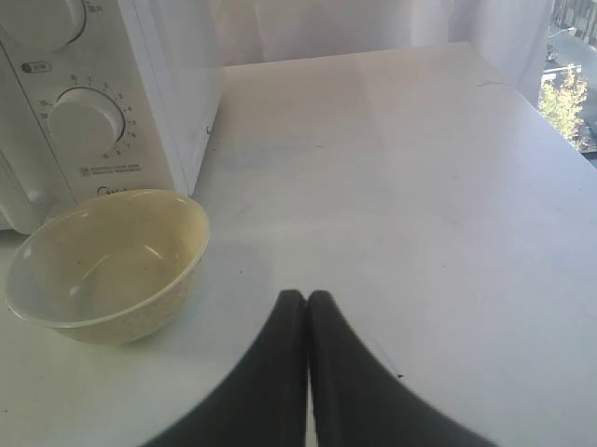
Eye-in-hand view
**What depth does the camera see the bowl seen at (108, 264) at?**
about 14.2 inches

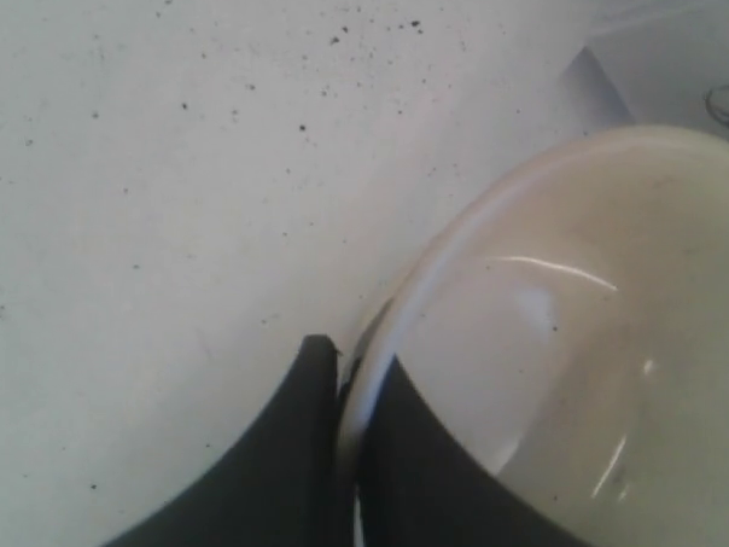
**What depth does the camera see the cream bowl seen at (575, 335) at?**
about 6.4 inches

